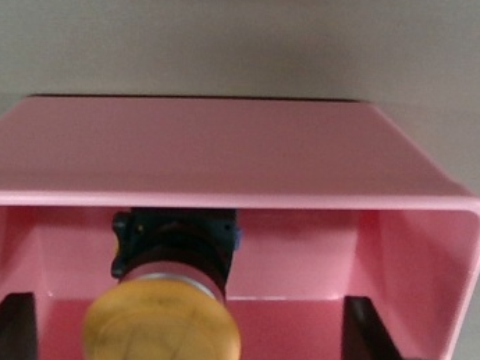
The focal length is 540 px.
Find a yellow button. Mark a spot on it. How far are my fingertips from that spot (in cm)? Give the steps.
Where the fingertips would meet: pixel (194, 310), depth ≈ 16.4 cm
Yellow button: pixel (160, 341), depth ≈ 12.4 cm
Forward = object depth − fingertip depth = 12.4 − 16.4 = -4.0 cm
Right of the fingertips ≈ -0.5 cm
Down from the fingertips ≈ -0.7 cm
Distance = √(forward² + right² + down²) = √((-4.0)² + (-0.5)² + (-0.7)²) = 4.1 cm
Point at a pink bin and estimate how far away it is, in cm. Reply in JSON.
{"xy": [262, 160], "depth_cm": 14.3}
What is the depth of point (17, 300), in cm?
14.1
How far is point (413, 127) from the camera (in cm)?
19.7
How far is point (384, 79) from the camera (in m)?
0.188
